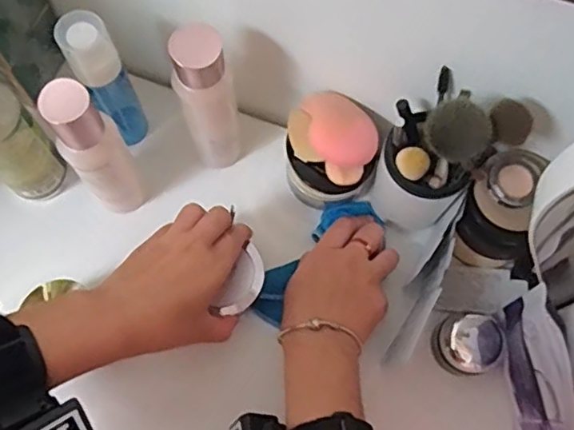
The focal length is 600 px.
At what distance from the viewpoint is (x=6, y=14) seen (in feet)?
1.59

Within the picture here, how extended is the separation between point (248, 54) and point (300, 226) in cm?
15.7

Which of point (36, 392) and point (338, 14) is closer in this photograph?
point (36, 392)

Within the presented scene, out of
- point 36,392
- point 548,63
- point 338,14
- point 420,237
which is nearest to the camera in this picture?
point 36,392

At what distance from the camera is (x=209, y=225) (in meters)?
0.45

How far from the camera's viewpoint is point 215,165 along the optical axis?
1.829 feet

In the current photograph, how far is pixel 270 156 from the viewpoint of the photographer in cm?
56.4

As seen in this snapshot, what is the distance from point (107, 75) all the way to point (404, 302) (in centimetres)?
31.2

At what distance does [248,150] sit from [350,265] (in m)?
0.16

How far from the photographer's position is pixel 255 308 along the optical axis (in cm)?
52.6

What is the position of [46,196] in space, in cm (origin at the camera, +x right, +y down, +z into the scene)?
(-21.7, -1.7, 54.3)

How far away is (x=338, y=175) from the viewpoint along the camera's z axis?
488 mm

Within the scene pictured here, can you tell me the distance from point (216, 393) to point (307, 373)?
117mm

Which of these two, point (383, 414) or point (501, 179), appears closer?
point (501, 179)

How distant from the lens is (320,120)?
1.559ft

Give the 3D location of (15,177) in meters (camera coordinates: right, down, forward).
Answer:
(-0.229, -0.032, 0.506)

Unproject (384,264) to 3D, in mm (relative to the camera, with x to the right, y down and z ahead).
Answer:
(82, 41, 504)

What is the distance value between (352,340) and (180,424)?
0.17m

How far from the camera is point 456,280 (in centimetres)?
53.2

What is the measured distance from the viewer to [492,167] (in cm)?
46.4

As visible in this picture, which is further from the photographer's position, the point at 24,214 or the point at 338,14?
the point at 24,214

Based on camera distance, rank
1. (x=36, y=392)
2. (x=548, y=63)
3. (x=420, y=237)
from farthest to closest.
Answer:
(x=420, y=237)
(x=548, y=63)
(x=36, y=392)

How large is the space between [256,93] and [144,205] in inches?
5.79
